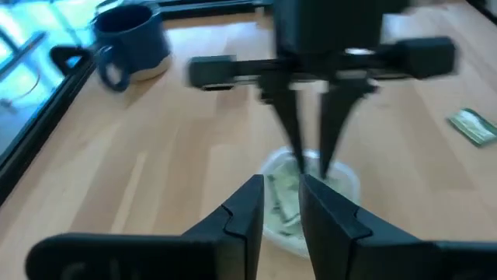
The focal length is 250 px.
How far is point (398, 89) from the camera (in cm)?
36.1
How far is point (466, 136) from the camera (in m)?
0.299
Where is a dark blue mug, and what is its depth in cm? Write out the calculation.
Pixel: (132, 42)
Edges: (97, 55), (163, 36)
Size in pixels = sqrt((163 - 97)^2 + (55 - 36)^2) = 69 px
Real size ≈ 10.6 cm
Depth = focal length * real size / size in pixels = 250 * 10.6 / 69 = 38.4 cm
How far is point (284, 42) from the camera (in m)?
0.173
